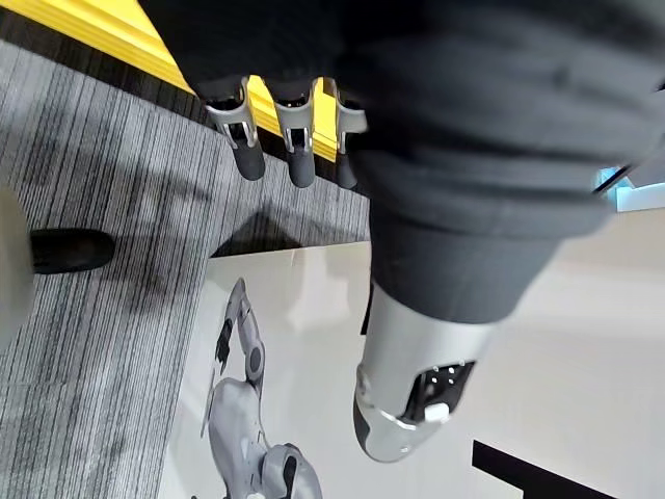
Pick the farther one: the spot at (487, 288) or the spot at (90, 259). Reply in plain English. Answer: The more distant is the spot at (90, 259).
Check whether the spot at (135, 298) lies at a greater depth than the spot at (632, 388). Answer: Yes
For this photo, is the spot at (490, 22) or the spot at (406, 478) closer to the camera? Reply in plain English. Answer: The closer one is the spot at (490, 22).
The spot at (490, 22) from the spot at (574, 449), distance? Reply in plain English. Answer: Roughly 6.1 inches in a straight line.
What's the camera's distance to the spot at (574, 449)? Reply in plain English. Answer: 4.9 inches or so.
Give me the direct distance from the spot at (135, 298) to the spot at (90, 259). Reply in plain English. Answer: About 3.4 inches, straight-line.
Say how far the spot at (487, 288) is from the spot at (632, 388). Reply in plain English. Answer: Looks like 4.4 inches.
